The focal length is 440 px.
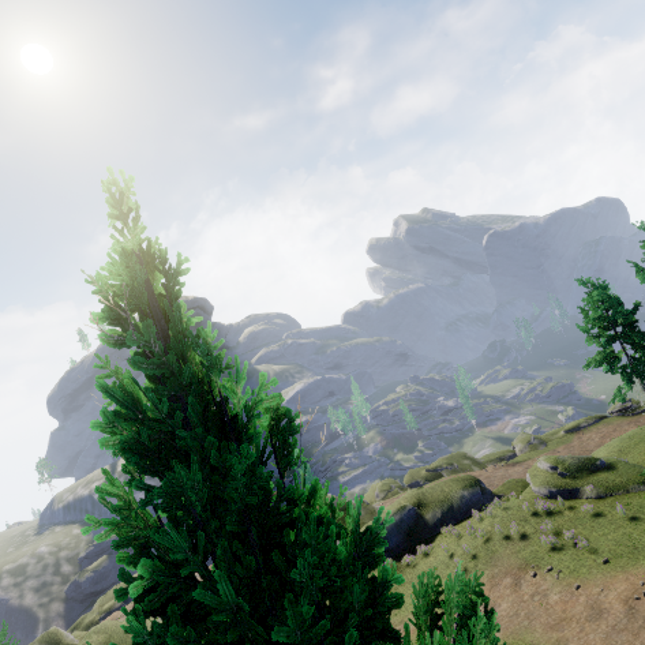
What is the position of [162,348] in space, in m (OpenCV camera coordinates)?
(-0.98, 0.15, 2.70)

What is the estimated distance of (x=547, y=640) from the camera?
778 inches

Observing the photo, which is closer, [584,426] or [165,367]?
[165,367]

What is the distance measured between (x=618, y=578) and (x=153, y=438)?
25260mm

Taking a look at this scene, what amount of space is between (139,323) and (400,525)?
35876 mm

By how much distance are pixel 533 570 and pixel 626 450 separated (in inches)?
596

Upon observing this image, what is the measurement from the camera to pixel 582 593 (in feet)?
69.0

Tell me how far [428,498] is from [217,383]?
118 feet

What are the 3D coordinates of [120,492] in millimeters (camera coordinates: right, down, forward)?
(-1213, 1008, 2727)

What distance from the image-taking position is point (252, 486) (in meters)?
2.35

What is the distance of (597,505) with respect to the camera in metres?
25.5

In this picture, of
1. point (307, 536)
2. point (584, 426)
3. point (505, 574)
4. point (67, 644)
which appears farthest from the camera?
point (584, 426)

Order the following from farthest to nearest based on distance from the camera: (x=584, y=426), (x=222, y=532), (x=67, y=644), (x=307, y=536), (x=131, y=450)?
1. (x=584, y=426)
2. (x=67, y=644)
3. (x=131, y=450)
4. (x=222, y=532)
5. (x=307, y=536)

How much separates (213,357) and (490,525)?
30935 millimetres

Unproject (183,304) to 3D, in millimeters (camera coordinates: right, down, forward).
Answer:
(-1041, -143, 3259)

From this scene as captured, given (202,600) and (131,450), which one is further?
(131,450)

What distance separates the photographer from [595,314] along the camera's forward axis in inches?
1059

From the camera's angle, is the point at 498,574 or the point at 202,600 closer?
the point at 202,600

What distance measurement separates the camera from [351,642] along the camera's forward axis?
86.2 inches

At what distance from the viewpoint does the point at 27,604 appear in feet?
279

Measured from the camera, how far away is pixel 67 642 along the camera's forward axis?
3945 centimetres

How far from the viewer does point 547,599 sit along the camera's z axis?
21.7 metres

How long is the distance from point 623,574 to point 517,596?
16.9ft
